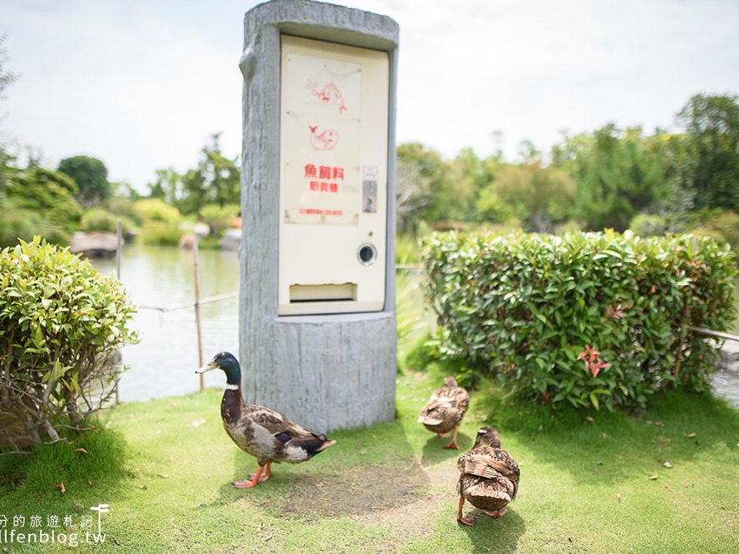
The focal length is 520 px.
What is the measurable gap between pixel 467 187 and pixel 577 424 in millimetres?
30019

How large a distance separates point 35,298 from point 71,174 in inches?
1708

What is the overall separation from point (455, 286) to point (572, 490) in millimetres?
2379

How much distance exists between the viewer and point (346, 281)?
427 cm

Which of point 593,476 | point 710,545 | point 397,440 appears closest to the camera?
point 710,545

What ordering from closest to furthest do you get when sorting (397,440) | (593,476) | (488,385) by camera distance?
(593,476), (397,440), (488,385)

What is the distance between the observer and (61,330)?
123 inches

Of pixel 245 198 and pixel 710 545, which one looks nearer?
pixel 710 545

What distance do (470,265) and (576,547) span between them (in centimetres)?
272

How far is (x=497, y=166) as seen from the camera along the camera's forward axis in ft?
129

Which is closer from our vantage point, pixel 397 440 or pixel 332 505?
pixel 332 505

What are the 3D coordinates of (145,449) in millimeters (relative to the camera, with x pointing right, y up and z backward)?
(-1582, -1219, -3704)

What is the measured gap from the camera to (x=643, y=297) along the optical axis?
13.5 ft

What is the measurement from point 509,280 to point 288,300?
1.82 meters

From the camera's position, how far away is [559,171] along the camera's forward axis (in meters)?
29.4

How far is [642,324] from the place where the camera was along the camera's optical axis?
4200 mm

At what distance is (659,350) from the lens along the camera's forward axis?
14.2 feet

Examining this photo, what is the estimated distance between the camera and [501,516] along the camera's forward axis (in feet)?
9.44

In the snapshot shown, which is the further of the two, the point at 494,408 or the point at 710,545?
the point at 494,408

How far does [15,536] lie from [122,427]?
163 cm

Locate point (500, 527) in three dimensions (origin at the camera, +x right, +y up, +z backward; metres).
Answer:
(0.69, -1.33, -2.79)

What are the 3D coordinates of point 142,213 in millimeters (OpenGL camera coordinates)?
(-15439, 4301, -35744)

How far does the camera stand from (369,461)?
367 centimetres
